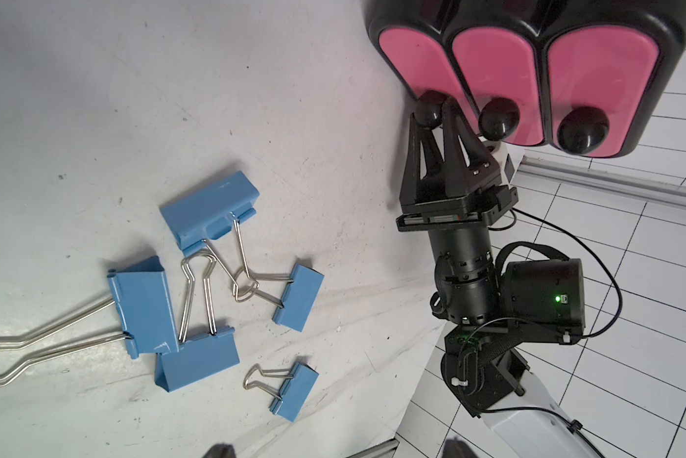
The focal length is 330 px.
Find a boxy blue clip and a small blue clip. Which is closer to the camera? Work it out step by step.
Boxy blue clip: at (198, 218), depth ≈ 18.5 cm
Small blue clip: at (299, 296), depth ≈ 28.5 cm
Depths: 18.5 < 28.5
Answer: boxy blue clip
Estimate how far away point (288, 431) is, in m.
0.38
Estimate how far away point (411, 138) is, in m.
0.30
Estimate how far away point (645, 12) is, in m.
0.16
